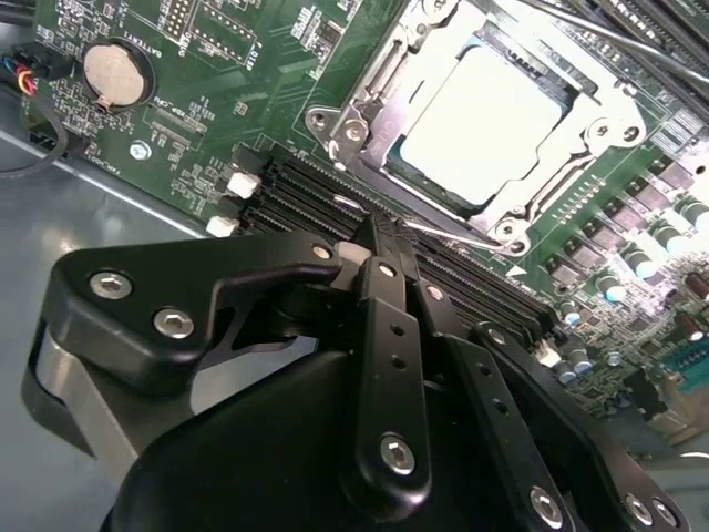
the round coin battery at (116, 72) distance from lens ... 145 millimetres
the spot at pixel (484, 492) camera distance ... 69 millimetres
the spot at pixel (335, 100) distance from lens ... 152 millimetres
the spot at pixel (258, 417) z-depth ... 66 millimetres
the spot at pixel (452, 406) depth (from camera) ... 88 millimetres
the spot at pixel (218, 307) observed depth ... 84 millimetres
range to the spot at pixel (343, 229) ... 177 millimetres
